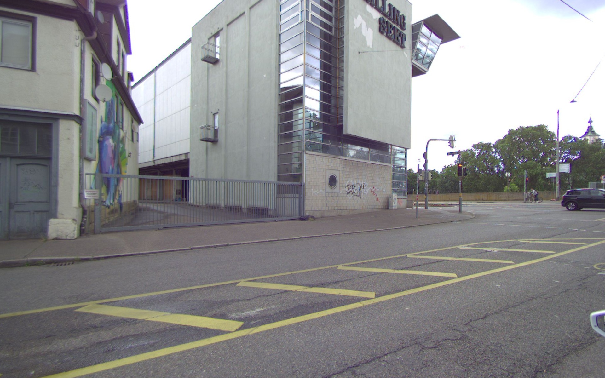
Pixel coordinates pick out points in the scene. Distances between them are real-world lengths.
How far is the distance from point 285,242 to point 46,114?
794 cm

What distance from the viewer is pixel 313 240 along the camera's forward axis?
9609 mm

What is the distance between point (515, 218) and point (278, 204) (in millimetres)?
12471

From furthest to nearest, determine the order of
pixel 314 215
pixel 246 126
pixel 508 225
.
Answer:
pixel 246 126, pixel 314 215, pixel 508 225

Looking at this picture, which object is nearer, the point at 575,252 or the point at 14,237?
the point at 575,252

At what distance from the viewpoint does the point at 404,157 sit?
25.8m

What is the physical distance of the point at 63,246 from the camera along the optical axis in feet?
26.1

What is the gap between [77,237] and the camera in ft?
30.1

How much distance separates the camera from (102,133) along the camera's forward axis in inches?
526

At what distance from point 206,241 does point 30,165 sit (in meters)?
5.66

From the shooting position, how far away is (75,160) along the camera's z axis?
9.89 m

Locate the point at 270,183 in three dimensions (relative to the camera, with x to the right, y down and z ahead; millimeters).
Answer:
(-2105, -488, 19148)

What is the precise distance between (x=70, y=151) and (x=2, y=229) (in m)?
2.79

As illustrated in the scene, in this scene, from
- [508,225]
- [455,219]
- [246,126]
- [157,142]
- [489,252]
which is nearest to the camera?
[489,252]

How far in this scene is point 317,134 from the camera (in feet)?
66.1

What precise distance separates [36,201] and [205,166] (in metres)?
16.4

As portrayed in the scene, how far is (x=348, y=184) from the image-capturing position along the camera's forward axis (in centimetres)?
2059

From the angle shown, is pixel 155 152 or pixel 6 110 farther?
pixel 155 152

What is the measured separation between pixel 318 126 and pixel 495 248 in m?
13.9

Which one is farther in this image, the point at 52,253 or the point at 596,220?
the point at 596,220

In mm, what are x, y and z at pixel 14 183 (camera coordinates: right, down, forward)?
(-8542, -218, 9140)

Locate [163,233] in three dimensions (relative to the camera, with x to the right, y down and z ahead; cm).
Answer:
(-479, 137, 1051)

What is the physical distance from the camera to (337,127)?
66.7ft
